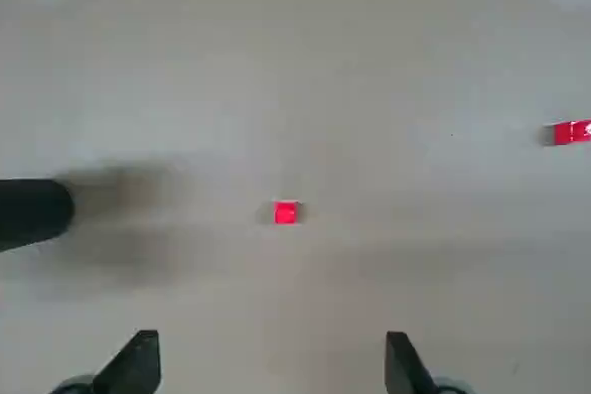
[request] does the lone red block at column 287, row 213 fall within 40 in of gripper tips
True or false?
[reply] true
